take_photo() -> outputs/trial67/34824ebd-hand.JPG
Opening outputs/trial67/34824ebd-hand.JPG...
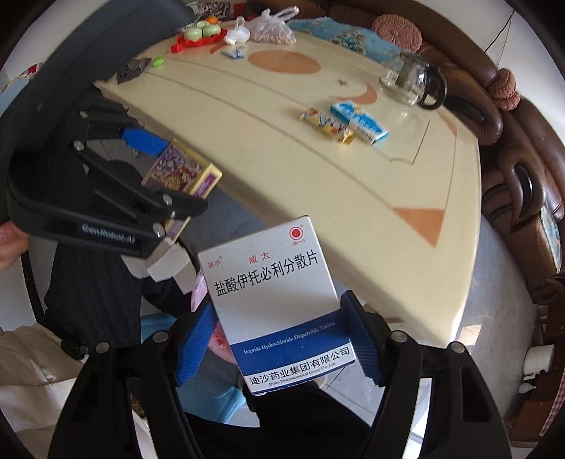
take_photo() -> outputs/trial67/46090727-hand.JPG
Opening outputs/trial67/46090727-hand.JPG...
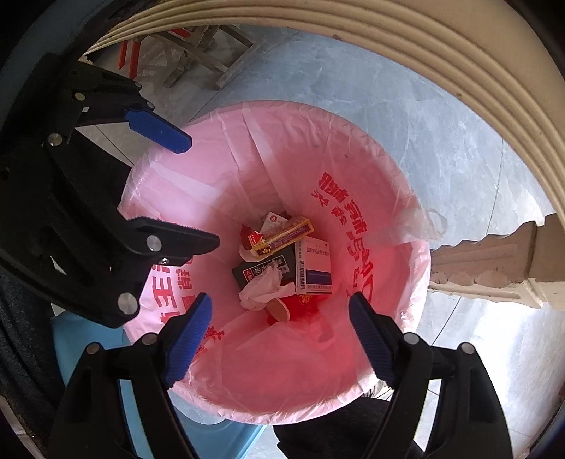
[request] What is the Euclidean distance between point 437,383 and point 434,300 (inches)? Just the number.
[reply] 8.6
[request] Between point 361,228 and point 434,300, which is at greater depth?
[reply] point 434,300
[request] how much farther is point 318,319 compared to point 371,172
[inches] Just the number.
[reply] 5.4
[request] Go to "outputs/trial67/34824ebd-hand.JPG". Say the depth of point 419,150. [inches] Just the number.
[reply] 14.6
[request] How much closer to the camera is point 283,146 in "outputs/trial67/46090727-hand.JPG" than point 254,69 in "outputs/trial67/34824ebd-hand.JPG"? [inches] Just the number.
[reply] 9.0
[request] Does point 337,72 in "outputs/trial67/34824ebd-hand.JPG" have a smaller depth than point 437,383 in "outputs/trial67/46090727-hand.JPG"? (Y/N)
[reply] N
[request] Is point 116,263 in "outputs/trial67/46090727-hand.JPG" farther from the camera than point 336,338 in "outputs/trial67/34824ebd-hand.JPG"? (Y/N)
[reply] N
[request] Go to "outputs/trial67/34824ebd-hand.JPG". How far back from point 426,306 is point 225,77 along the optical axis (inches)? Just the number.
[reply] 5.7
